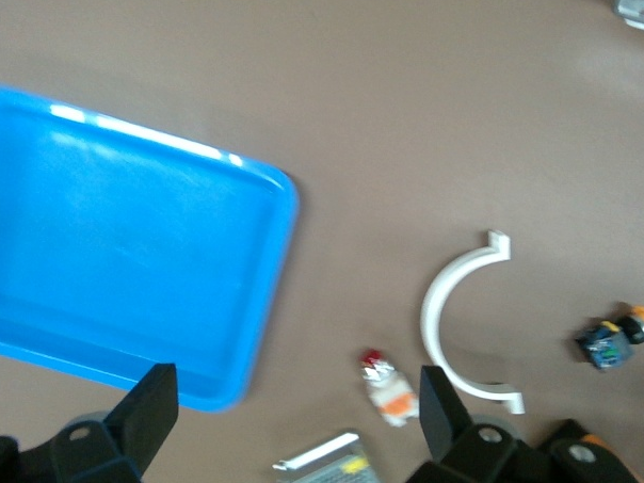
How far to go forward till I'm level with the blue tray @ 134,240 (inches)? Leave out the unit. Answer: 10.8
Determine the lateral and vertical displacement of the end effector required to align it with the blue tray @ 134,240 in the tool frame. Use inches. Leave out the unit. Count left and down as positive. Answer: [7.5, -1.1]
